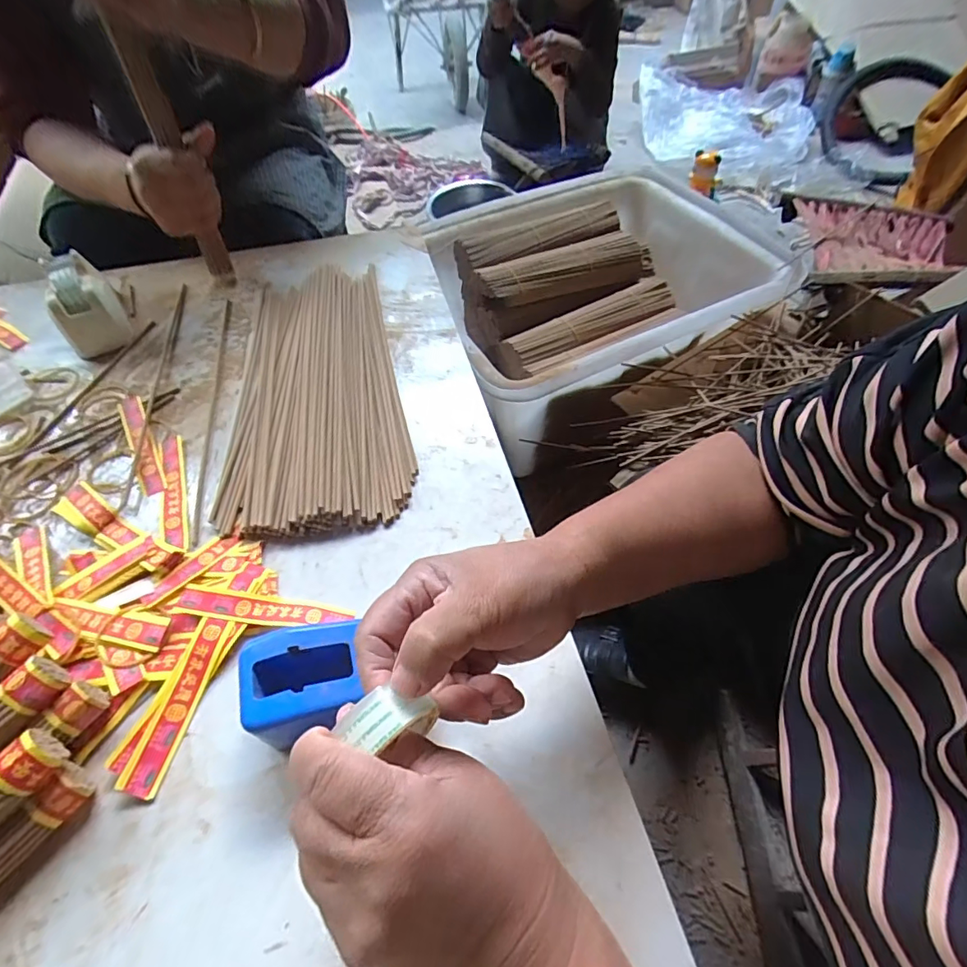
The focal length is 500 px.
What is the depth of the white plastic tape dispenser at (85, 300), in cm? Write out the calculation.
Endpoints: (51, 259), (116, 351)
Real size: about 11.8 cm
Size in the image = sqrt((116 - 51)^2 + (351 - 259)^2) = 113 px
Distance from the camera = focal length * real size / size in the image = 500 * 11.8 / 113 = 52.2 cm
